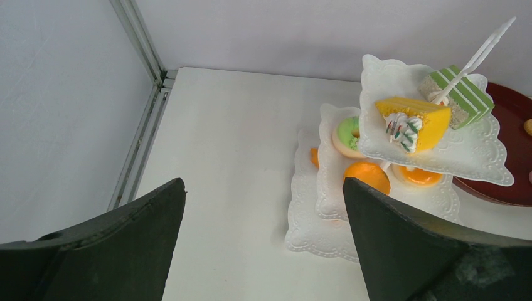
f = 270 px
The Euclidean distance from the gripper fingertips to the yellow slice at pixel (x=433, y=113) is 18.4 cm.
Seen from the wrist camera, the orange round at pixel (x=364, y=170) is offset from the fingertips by 13.5 cm right.
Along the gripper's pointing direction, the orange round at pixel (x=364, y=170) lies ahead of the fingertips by 13.1 cm.
